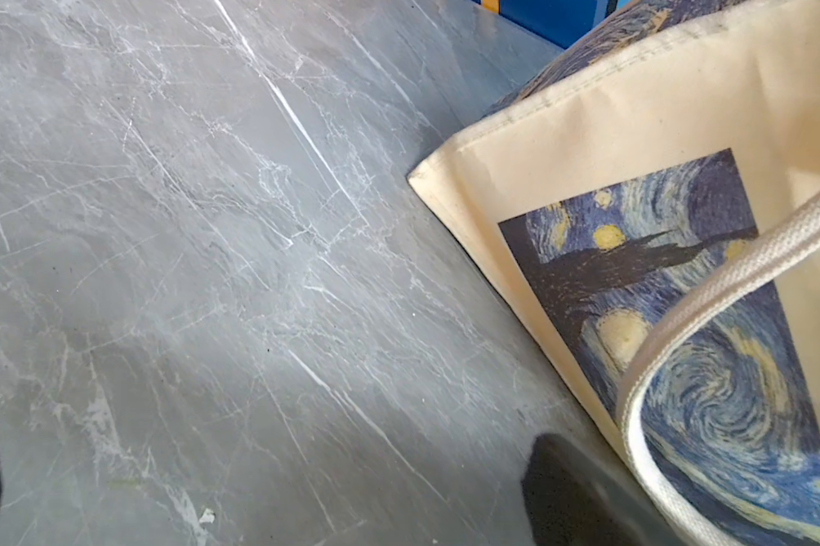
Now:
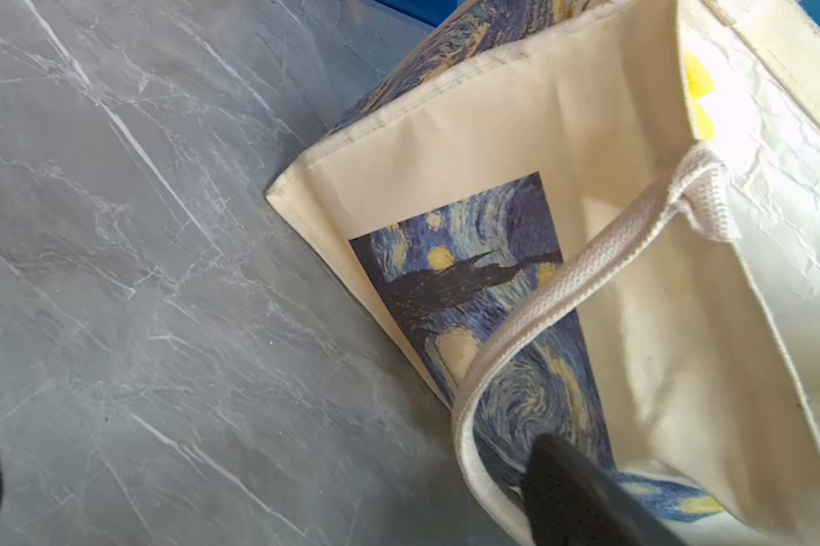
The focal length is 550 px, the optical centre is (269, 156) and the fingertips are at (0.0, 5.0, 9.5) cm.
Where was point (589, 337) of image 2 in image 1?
[792, 312]
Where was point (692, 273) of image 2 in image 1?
out of view
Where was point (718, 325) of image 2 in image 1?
out of view
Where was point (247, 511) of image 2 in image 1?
[393, 465]
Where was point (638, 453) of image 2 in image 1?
out of view
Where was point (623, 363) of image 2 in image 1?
out of view
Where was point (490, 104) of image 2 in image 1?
[676, 80]
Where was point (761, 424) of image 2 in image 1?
out of view
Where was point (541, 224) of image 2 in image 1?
[732, 200]
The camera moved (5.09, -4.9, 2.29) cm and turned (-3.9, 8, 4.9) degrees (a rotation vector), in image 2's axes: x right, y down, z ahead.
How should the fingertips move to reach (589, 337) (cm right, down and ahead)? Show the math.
Same point in image 1: (792, 312)
Lens distortion: small
Corrected for the turn = (792, 312) rotated by (3.9, -8, -4.9) degrees = (665, 221)
Parallax in y = 221 - 337 = -116 px
Pixels from centre = 221 - 156 = 65 px
Depth = (focal length * move down - pixels from centre * move ahead) / parallax = (550 * (-4.9) - 65 * 2.29) / (-116) = (-2695 - 148.85) / (-116) = -2843.85 / (-116) = 24.5 cm
Right of the camera ≈ 14.3 cm
Down from the camera ≈ 7.6 cm
Offset = (right, down, depth) - fingertips = (14.3, 7.6, 24.5) - (0.0, 5.0, 9.5) = (14.3, 2.6, 15.0) cm
Between the fingers? no
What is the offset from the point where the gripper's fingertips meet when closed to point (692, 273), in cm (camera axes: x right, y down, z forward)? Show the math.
Same point in image 1: out of view, so can't triangulate
Depth ≈ 20.9 cm
Right of the camera ≈ 16.1 cm
Down from the camera ≈ 4.2 cm
Offset = (right, down, depth) - fingertips = (16.1, 4.2, 20.9) - (0.0, 5.0, 9.5) = (16.1, -0.8, 11.4) cm
Between the fingers? no
